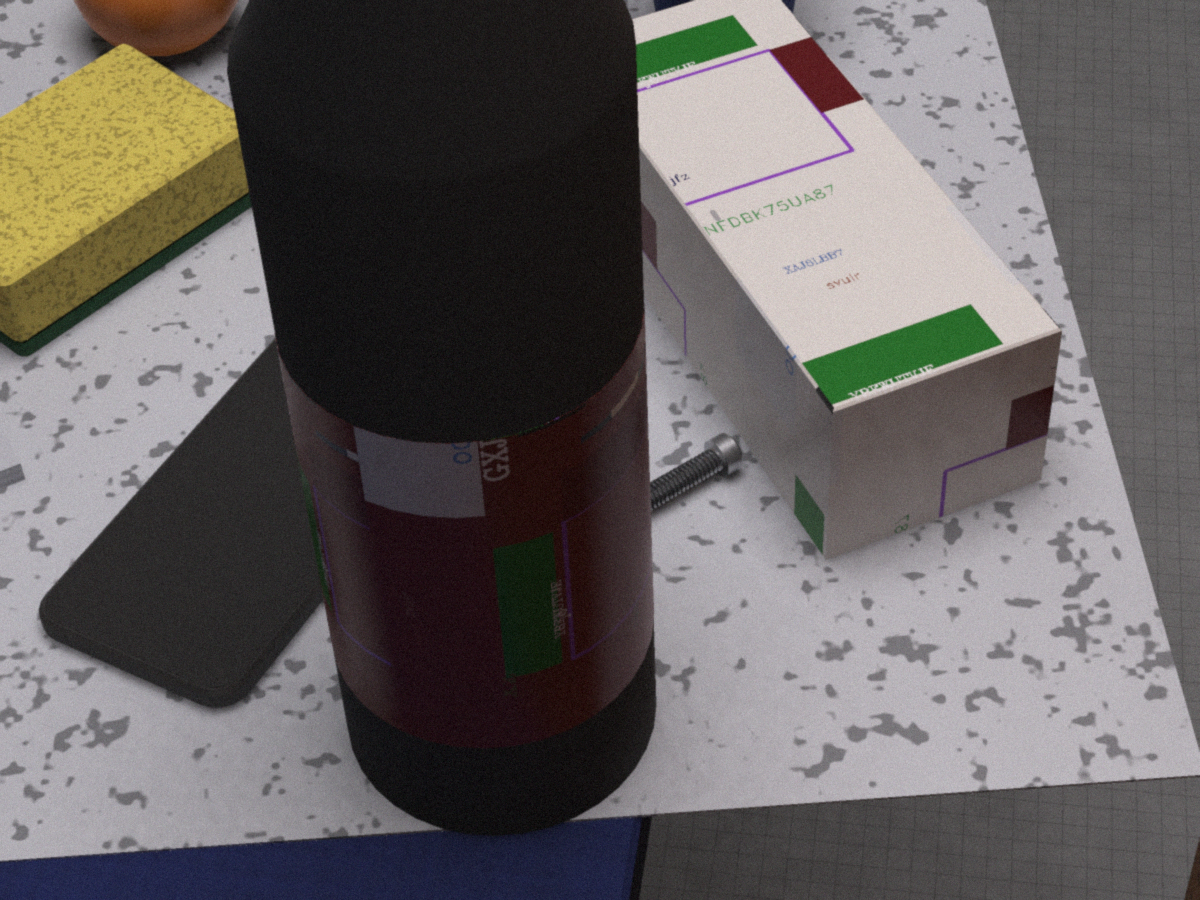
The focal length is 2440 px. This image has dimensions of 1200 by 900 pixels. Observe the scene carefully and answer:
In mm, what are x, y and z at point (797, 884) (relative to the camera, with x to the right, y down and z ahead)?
(128, 281, 1577)

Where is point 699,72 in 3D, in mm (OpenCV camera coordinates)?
(32, -122, 784)

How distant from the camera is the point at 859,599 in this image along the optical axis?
2.345 ft

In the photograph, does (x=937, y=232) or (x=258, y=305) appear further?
(x=258, y=305)

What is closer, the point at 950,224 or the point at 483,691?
the point at 483,691

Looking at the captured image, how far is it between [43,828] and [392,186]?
260 mm

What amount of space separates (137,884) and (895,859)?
99.5 centimetres

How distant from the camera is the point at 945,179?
0.843 metres

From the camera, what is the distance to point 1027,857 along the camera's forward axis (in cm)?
158.5

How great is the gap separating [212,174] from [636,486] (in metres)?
0.280

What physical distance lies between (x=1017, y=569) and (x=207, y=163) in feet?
0.992

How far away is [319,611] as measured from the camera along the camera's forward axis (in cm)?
71.9

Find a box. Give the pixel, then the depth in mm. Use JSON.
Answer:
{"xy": [829, 282], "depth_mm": 714}

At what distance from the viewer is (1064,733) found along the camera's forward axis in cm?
67.9

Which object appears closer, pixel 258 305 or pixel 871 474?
pixel 871 474

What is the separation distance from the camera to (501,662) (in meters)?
0.608

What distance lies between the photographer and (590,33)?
504 millimetres

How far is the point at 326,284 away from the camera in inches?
20.62
